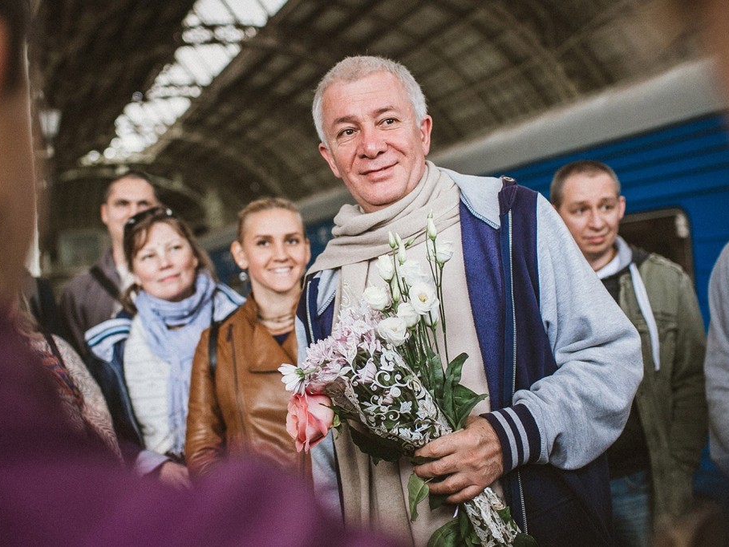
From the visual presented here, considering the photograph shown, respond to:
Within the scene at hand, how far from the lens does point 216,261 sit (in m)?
7.28

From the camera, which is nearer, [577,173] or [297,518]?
[297,518]

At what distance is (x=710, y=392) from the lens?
229cm

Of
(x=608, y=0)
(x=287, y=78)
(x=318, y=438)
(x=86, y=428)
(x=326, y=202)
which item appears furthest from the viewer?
(x=287, y=78)

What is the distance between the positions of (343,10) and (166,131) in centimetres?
1304

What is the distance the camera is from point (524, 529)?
1.64 m

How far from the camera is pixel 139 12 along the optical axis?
37.8 feet

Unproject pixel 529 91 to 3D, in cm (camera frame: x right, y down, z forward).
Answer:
(426, -470, 1431)

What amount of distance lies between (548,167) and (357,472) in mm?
2189

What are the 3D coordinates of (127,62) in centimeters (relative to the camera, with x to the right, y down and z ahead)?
(-576, -513, 1370)

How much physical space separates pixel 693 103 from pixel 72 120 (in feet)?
57.6

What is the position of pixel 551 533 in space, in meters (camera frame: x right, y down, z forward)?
(0.56, 0.78, 1.65)

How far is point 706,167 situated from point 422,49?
1115 cm

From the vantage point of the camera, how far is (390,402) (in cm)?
147

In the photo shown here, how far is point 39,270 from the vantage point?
123 inches

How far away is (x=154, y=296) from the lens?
319cm

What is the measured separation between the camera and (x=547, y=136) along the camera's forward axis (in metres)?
3.33

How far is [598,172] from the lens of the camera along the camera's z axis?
110 inches

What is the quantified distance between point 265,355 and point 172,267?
874 millimetres

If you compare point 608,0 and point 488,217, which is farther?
point 608,0

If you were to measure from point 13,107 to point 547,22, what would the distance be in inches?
556

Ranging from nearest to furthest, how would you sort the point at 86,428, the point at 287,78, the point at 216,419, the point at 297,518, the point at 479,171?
1. the point at 297,518
2. the point at 86,428
3. the point at 216,419
4. the point at 479,171
5. the point at 287,78

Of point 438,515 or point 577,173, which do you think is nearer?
point 438,515
